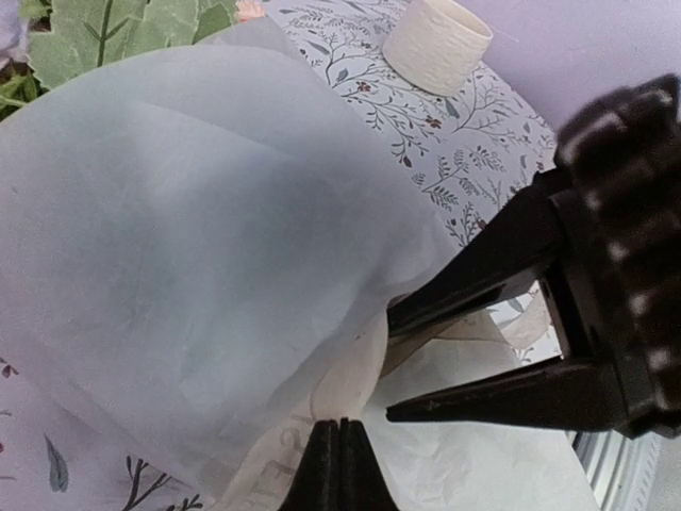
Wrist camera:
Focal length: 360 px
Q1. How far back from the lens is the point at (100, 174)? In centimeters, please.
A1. Estimated at 8.4 cm.

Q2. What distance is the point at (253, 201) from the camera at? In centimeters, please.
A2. 11.3 cm from the camera.

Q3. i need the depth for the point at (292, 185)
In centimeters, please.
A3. It's 12.4 cm away.

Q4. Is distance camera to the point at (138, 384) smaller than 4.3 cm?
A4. no

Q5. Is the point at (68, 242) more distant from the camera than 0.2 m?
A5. no

